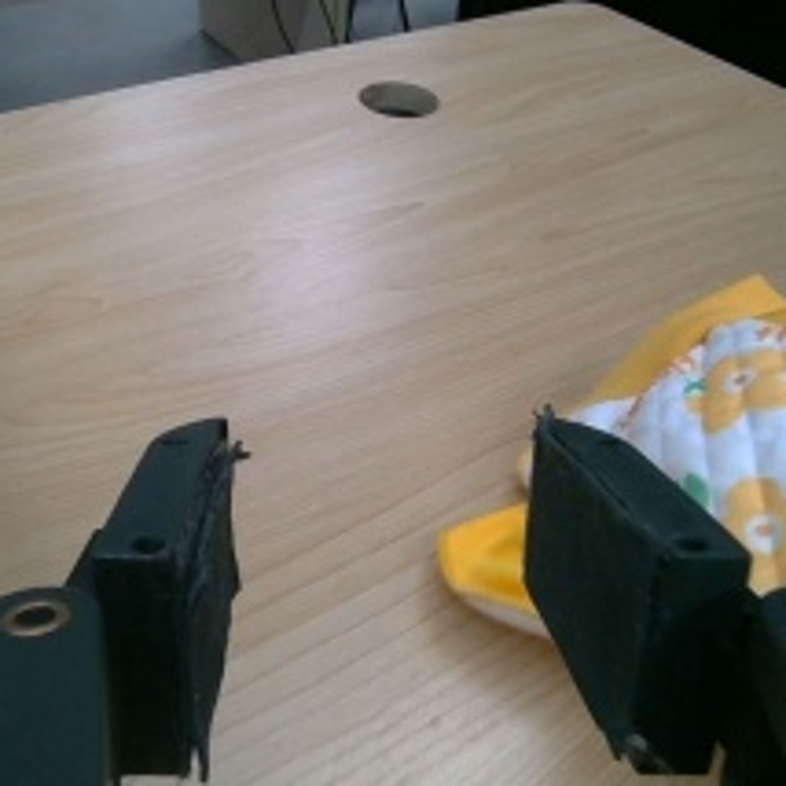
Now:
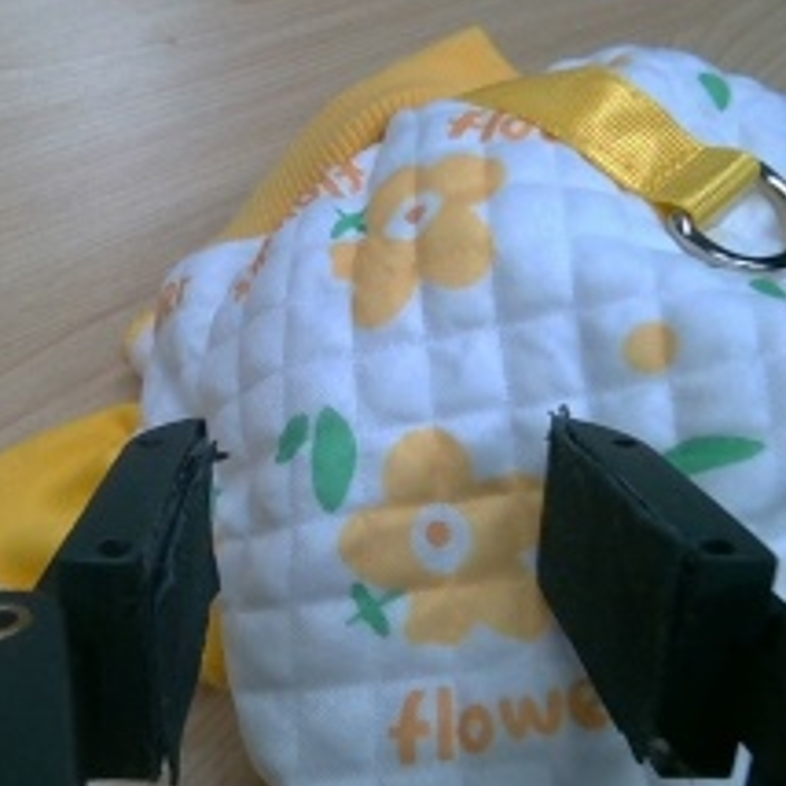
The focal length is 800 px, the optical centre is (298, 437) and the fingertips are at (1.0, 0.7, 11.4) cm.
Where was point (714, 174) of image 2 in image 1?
out of view
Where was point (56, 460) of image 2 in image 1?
[490, 532]
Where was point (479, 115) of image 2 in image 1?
[773, 328]
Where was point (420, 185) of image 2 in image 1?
[741, 365]
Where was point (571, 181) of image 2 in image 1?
out of view
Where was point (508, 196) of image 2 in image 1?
out of view
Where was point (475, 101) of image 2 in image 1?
[768, 320]
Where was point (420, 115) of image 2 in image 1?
[732, 329]
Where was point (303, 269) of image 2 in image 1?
[669, 409]
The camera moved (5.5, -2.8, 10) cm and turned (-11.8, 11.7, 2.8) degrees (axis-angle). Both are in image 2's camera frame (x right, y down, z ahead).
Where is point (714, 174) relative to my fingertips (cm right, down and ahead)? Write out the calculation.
Match in image 1: out of view, so can't triangulate
Depth ~ 11.9 cm
Right of the camera = (x - centre x) * depth / focal length = (714 - 298) * 11.9 / 800 = 6.2 cm
Down from the camera = (y - centre y) * depth / focal length = (174 - 437) * 11.9 / 800 = -3.9 cm
From the fingertips = (right, down, depth) - fingertips = (6.2, -3.9, 11.9) - (1.0, 0.7, 11.4) = (5.2, -4.6, 0.5) cm
If I closed now, would that point be between the fingertips? no
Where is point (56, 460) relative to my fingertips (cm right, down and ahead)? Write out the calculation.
Match in image 1: (490, 532)
Lens distortion: small
With the camera's turn undone = (490, 532) rotated by (11.8, -11.7, -2.8) degrees = (323, 360)
Disparity in x = 323 - 56 = 267 px
Pixels from centre = 323 - 298 = 25 px
Depth = (focal length * move right - pixels from centre * move ahead) / disparity = (800 * 5.5 - 25 * 10) / 267 = (4400 - 250) / 267 = 4150 / 267 = 15.5 cm
Right of the camera = (x - centre x) * depth / focal length = (56 - 298) * 15.5 / 800 = -4.7 cm
Down from the camera = (y - centre y) * depth / focal length = (460 - 437) * 15.5 / 800 = 0.4 cm
From the fingertips = (right, down, depth) - fingertips = (-4.7, 0.4, 15.5) - (1.0, 0.7, 11.4) = (-5.7, -0.3, 4.1) cm
If I closed now, would that point be between the fingertips? no
